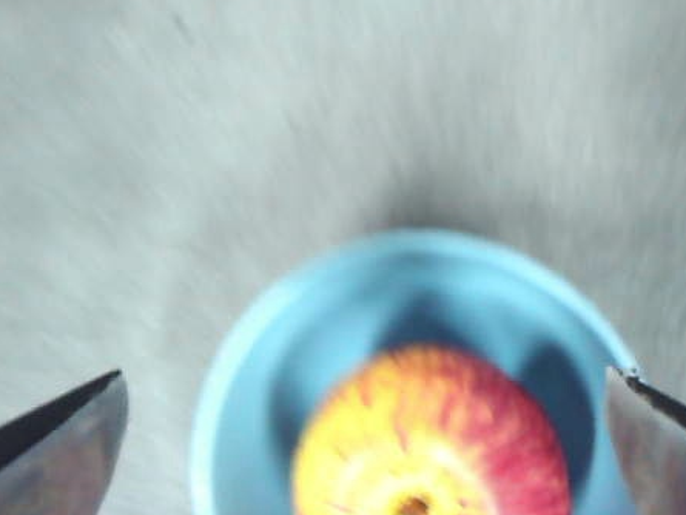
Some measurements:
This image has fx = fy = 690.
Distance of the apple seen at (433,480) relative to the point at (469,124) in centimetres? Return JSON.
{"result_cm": 12.5}
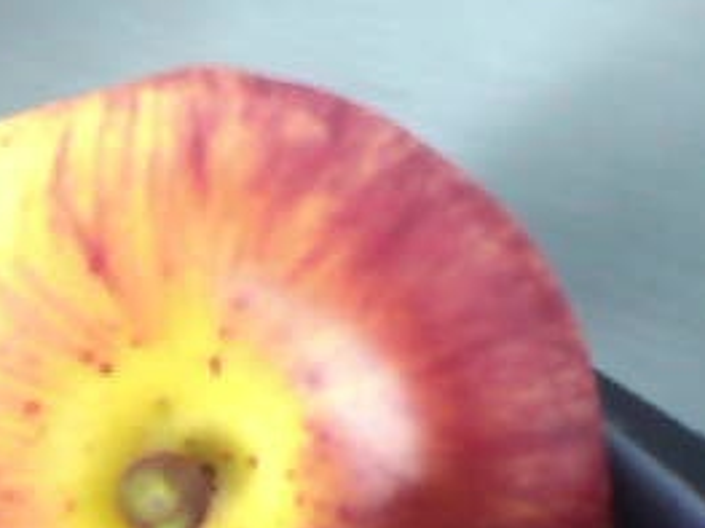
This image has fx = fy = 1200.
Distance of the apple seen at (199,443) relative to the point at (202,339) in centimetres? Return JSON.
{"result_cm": 0.8}
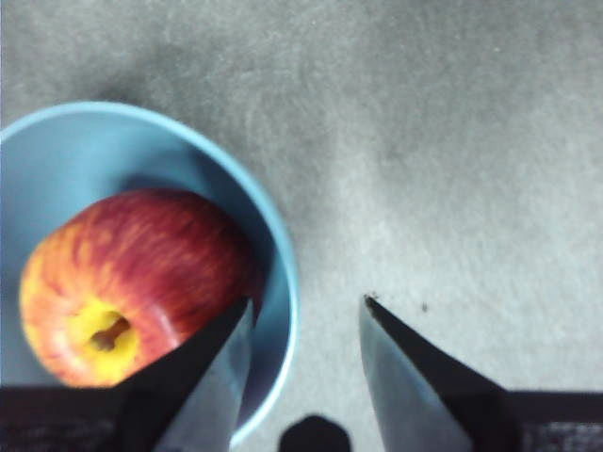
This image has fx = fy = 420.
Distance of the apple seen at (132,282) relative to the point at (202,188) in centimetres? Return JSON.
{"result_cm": 5.5}
